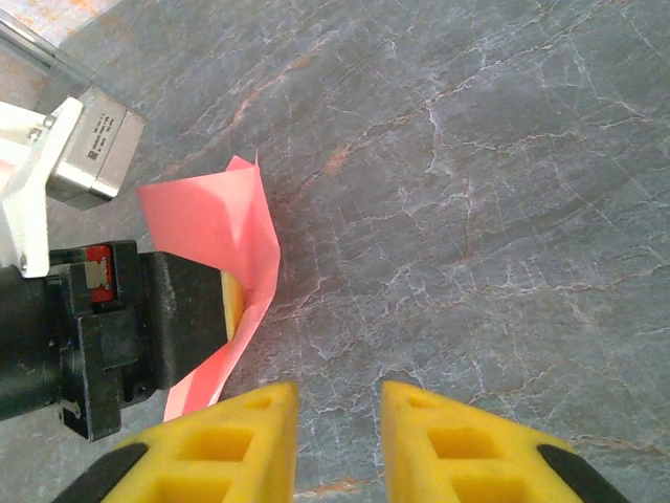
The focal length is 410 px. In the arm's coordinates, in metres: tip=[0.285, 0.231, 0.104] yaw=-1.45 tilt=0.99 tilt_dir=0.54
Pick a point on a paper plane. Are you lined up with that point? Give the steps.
Paper plane: pixel (215, 225)
Where the gripper would land if it went straight down: (461, 412)
Offset right in the image: about -0.123 m
Offset up in the image: about 0.104 m
Image right, in the arm's axes = (cos(yaw), sin(yaw)) = (cos(-1.45), sin(-1.45)) = (0.121, -0.993)
Image up, in the arm's axes = (-sin(yaw), cos(yaw)) = (0.993, 0.121)
Move = offset right * image right + offset up * image up = -0.123 * (0.121, -0.993) + 0.104 * (0.993, 0.121) = (0.088, 0.135) m
New position = tip + move = (0.285, 0.231) + (0.088, 0.135) = (0.373, 0.366) m
Distance to move = sqrt(0.088^2 + 0.135^2) = 0.161 m
Lined up (within 0.02 m)? 0.161 >= 0.02, so no
